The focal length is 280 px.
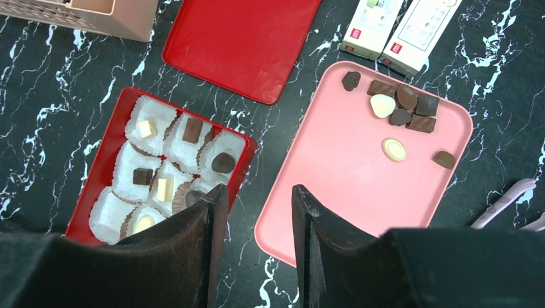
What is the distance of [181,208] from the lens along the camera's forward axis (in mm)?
433

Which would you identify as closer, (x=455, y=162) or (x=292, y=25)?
(x=455, y=162)

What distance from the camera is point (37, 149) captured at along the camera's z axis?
1.565 ft

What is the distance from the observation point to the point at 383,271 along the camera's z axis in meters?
0.038

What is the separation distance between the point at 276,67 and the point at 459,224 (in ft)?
1.147

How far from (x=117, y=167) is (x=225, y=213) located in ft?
1.213

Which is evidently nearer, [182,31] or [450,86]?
[450,86]

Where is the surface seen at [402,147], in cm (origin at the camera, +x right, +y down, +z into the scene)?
(18.1, -1.3, 38.9)

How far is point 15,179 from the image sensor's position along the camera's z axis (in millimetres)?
482

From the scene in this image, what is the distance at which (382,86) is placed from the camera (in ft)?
1.276

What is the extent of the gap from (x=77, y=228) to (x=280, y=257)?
31.1cm

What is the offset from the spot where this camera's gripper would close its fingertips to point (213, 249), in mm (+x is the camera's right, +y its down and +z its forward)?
(-15, 18, -42)

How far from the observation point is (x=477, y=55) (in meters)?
0.391

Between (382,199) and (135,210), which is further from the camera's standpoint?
(135,210)

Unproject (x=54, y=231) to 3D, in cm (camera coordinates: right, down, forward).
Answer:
(-37.5, 12.8, 47.2)

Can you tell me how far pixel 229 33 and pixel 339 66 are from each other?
17.7 centimetres

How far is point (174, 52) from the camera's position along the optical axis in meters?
0.443

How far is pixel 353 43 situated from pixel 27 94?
0.548 metres

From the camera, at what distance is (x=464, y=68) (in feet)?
1.288

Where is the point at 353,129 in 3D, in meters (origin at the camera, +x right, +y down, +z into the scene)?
(0.117, -0.040, 0.408)

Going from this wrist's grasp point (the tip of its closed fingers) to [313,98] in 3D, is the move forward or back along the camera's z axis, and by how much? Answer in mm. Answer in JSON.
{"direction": "forward", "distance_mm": 257}

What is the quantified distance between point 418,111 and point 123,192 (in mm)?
461

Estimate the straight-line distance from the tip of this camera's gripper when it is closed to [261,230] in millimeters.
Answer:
290

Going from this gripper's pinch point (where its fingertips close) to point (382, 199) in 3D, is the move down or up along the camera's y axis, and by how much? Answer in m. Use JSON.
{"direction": "down", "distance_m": 0.045}

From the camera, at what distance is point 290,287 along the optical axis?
0.421 m
